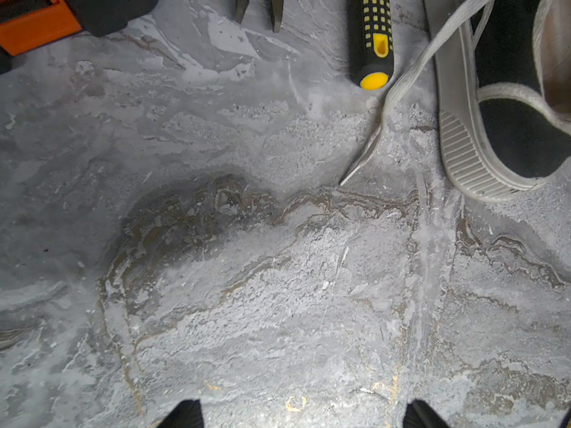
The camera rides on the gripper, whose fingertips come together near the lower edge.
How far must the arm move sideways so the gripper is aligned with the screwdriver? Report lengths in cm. Right by 4.3 cm.
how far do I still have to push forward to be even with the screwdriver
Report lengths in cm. 16.1 cm.
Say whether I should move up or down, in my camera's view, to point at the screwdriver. Up.
